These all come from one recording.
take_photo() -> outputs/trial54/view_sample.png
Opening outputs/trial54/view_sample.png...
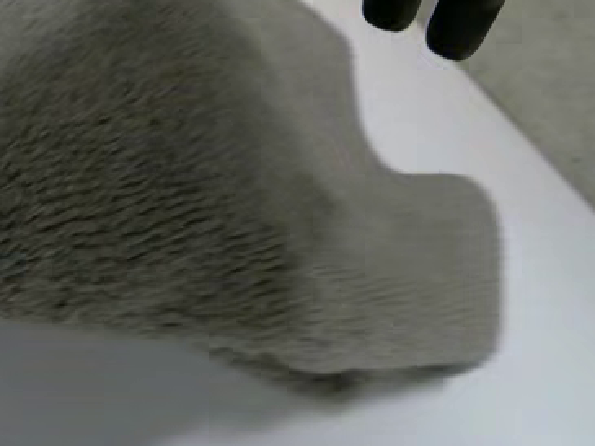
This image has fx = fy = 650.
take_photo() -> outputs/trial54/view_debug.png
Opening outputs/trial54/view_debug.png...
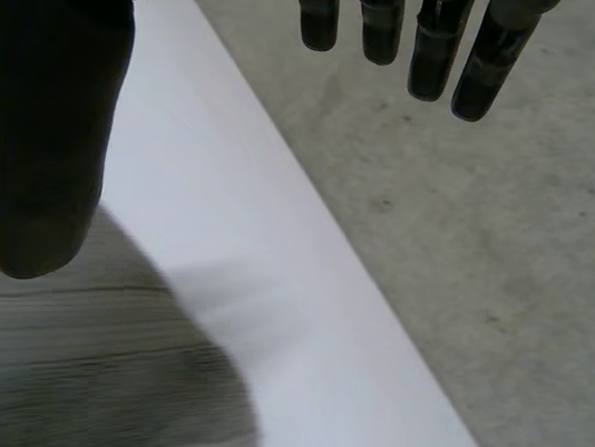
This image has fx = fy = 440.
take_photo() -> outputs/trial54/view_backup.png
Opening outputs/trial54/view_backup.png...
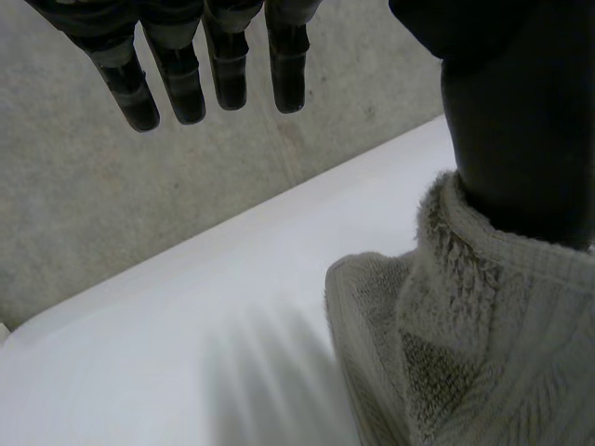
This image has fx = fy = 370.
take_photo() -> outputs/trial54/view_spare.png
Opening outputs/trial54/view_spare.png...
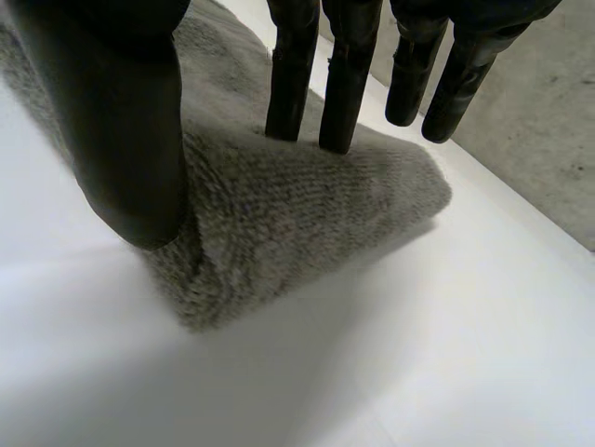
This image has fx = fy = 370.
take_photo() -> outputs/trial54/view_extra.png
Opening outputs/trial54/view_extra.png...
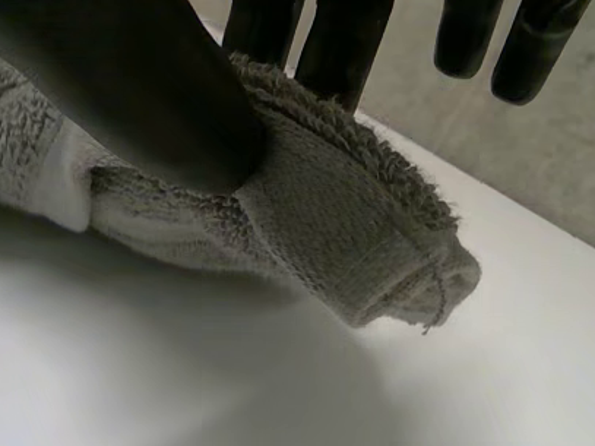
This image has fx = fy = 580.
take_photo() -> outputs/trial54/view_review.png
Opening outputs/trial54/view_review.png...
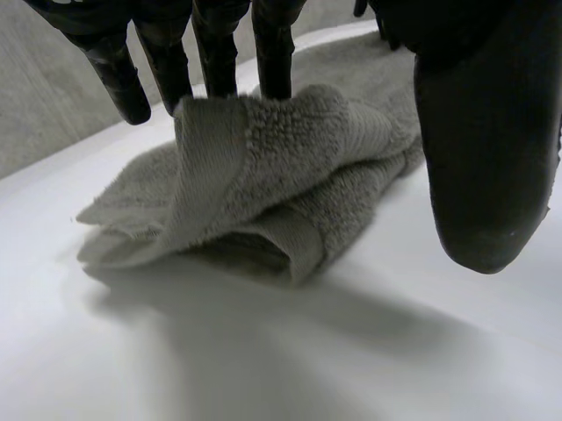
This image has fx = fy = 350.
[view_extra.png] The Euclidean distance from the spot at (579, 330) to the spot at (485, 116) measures 28 cm.
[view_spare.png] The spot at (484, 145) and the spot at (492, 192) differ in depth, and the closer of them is the spot at (492, 192).
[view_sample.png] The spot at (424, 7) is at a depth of 60 cm.
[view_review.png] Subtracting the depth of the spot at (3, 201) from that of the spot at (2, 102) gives 9 cm.
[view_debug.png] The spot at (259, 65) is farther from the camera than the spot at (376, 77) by 9 cm.
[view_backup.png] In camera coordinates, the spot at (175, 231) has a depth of 69 cm.
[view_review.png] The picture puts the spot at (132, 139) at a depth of 53 cm.
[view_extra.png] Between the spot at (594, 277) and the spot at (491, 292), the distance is 15 cm.
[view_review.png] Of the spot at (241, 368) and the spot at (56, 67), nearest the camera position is the spot at (241, 368).
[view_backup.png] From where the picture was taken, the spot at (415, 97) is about 80 cm away.
